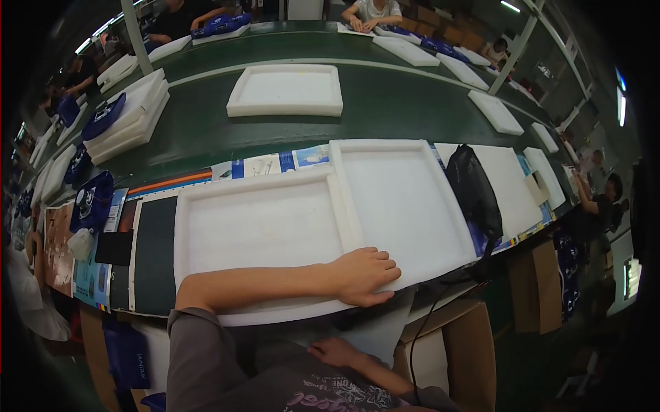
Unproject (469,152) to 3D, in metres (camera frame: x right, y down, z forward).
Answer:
(0.451, -0.183, 0.535)

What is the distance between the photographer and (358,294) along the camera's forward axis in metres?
0.31

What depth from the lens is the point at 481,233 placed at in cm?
46.7

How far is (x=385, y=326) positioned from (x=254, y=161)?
613 mm

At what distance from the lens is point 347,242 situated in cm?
38.9

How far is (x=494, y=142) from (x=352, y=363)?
1.02 m

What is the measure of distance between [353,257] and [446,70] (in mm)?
1395

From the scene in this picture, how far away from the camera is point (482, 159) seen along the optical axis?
0.51 meters

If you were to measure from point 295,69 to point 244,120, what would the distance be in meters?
0.34

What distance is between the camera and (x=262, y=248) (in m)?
0.38

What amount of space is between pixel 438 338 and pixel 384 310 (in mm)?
610

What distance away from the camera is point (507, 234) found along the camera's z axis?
47.1 cm

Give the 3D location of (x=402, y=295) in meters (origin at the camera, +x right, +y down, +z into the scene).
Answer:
(0.237, 0.264, 0.591)

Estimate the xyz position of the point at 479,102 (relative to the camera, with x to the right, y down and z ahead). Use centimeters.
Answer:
(84.3, -59.7, 81.3)

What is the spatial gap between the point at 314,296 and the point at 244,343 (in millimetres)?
391

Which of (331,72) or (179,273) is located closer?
(179,273)

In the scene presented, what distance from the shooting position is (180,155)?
479 millimetres

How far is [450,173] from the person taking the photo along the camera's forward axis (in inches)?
19.96

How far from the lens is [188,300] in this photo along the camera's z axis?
24.6 centimetres
